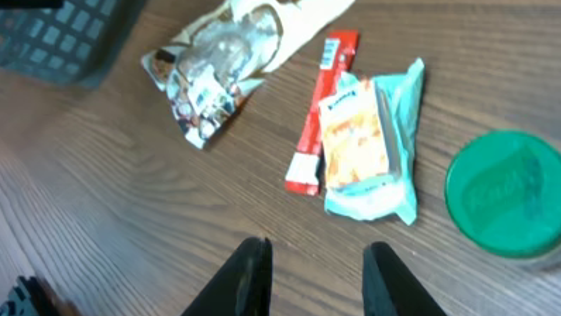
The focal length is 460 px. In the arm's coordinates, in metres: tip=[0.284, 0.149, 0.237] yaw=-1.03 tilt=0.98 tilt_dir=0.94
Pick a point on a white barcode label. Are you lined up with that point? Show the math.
White barcode label: at (331, 43)
Going straight down, the gripper lands at: (513, 296)
Error right in the image ≈ -0.129 m
Error up in the image ≈ 0.224 m
Image right, in the arm's axes = (cos(yaw), sin(yaw)) = (cos(-1.03), sin(-1.03)) = (0.515, -0.857)
Image up, in the arm's axes = (-sin(yaw), cos(yaw)) = (0.857, 0.515)
Move = error right × image right + error up × image up = -0.129 × (0.515, -0.857) + 0.224 × (0.857, 0.515) = (0.126, 0.226) m
New position = tip + move = (0.284, 0.149) + (0.126, 0.226) = (0.410, 0.375) m
Distance to move = √(0.126² + 0.226²) = 0.259 m
Lined up (within 0.02 m)? 0.259 ≥ 0.02, so no
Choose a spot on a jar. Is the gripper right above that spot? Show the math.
Jar: at (513, 196)
Going straight down, the gripper lands at: (513, 296)
Error right in the image ≈ 0.020 m
Error up in the image ≈ 0.045 m
Image right, in the arm's axes = (cos(yaw), sin(yaw)) = (cos(-1.03), sin(-1.03)) = (0.515, -0.857)
Image up, in the arm's axes = (-sin(yaw), cos(yaw)) = (0.857, 0.515)
Move = error right × image right + error up × image up = 0.020 × (0.515, -0.857) + 0.045 × (0.857, 0.515) = (0.049, 0.006) m
New position = tip + move = (0.284, 0.149) + (0.049, 0.006) = (0.333, 0.155) m
Distance to move = √(0.049² + 0.006²) = 0.049 m
Lined up (within 0.02 m)? 0.049 ≥ 0.02, so no
